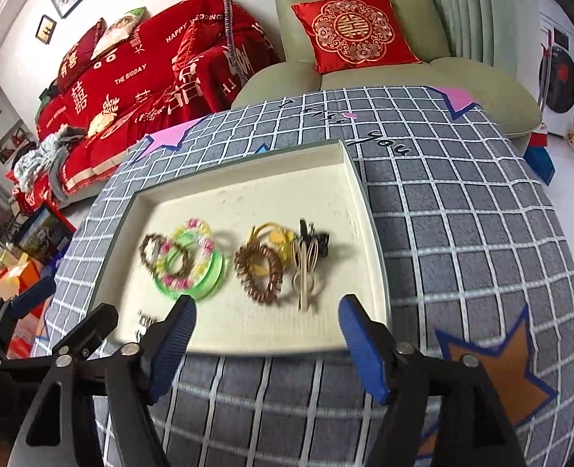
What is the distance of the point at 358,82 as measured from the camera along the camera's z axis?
0.651 metres

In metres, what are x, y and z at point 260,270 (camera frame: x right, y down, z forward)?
(-0.022, 0.031, 0.207)

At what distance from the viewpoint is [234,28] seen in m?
0.971

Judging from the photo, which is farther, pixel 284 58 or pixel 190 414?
pixel 284 58

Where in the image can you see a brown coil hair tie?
[258,275]

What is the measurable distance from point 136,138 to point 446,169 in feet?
3.792

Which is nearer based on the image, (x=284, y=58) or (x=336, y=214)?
(x=336, y=214)

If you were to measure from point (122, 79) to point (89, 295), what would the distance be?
1.676 meters

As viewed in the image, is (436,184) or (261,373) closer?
(261,373)

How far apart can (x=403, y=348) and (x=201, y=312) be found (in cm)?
17.9

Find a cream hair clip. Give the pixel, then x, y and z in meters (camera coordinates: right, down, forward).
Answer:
[306, 271], at (0.015, 0.029, 0.191)

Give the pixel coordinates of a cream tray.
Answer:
(256, 198)

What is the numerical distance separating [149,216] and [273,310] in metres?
0.231

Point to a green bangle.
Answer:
(211, 281)

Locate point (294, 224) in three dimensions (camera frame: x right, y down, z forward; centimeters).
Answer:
(0.7, -0.9, 24.1)

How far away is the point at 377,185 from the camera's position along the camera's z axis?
0.247 metres

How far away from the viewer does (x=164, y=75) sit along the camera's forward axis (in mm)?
1159

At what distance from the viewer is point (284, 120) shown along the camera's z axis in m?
0.369

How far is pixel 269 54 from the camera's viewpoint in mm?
1142

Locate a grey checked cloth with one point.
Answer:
(454, 222)

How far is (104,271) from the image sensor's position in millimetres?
231

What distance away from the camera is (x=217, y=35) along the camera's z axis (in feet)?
2.858
